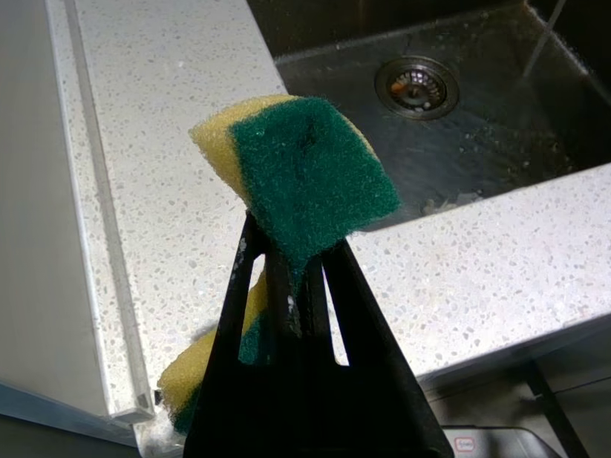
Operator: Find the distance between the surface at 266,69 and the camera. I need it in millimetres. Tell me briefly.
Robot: The camera is 392 millimeters from the surface at 266,69.
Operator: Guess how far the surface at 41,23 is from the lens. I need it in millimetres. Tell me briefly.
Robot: It's 316 millimeters away.
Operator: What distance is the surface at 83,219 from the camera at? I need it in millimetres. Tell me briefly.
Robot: The camera is 270 millimeters from the surface at 83,219.
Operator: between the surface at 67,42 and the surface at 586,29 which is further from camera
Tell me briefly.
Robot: I think the surface at 586,29.
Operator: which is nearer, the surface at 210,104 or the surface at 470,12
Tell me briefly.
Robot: The surface at 210,104 is closer.
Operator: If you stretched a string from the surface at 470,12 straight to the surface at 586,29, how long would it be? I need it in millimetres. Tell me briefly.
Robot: My estimate is 153 millimeters.
